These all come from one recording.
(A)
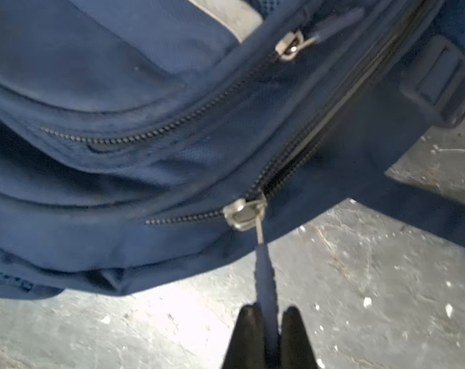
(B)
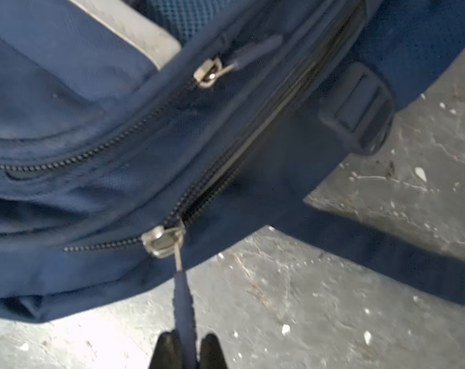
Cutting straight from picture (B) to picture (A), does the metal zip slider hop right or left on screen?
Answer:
right
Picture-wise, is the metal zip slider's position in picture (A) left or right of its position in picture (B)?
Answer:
right
